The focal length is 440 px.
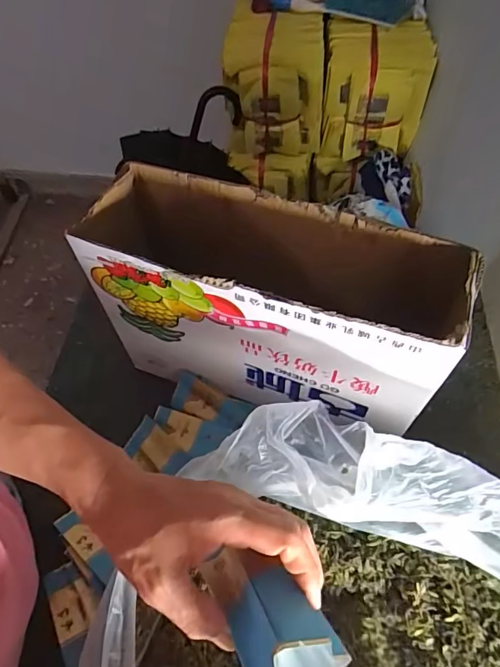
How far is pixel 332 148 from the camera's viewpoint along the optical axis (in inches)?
47.58

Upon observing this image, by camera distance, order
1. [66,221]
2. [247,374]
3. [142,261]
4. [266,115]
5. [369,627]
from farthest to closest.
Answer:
[66,221] → [266,115] → [247,374] → [142,261] → [369,627]

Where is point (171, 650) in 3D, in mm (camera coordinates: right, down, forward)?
(-57, 229, 320)

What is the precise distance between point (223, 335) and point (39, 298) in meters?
1.461

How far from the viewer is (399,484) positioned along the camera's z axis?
1.027 ft

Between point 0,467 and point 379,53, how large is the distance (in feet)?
3.670

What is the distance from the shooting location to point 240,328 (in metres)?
0.415

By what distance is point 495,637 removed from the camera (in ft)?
1.048

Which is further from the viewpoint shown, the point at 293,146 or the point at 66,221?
the point at 66,221

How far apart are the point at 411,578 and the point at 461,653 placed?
0.053m

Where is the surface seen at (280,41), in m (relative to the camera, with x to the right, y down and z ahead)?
(0.071, -0.682, 1.033)

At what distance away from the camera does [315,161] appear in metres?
1.257

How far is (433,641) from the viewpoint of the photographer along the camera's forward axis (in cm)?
30.5

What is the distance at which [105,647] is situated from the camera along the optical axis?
295 millimetres

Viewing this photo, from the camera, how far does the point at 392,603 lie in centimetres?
32.3

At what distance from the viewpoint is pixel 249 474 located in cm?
35.0

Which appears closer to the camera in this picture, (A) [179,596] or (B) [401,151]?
(A) [179,596]

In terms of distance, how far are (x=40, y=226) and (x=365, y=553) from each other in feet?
6.338

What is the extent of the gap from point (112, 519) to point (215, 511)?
6.4 centimetres

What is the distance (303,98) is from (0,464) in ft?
3.521

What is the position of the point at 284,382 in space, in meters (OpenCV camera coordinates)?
(0.037, 0.052, 0.470)

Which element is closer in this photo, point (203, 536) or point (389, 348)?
point (203, 536)

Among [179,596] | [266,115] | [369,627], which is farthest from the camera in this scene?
[266,115]
